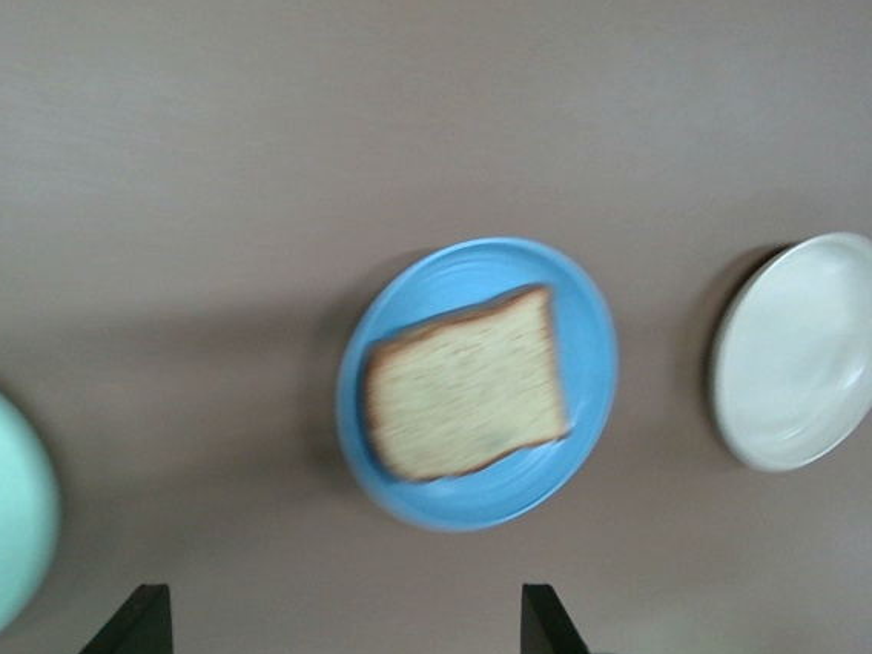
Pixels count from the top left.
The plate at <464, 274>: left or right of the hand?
Confirmed: right.
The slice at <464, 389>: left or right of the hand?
Confirmed: right.
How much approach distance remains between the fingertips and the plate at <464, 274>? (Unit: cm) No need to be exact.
Approximately 23cm.
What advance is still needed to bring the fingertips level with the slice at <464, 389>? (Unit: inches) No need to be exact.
Around 9in forward.
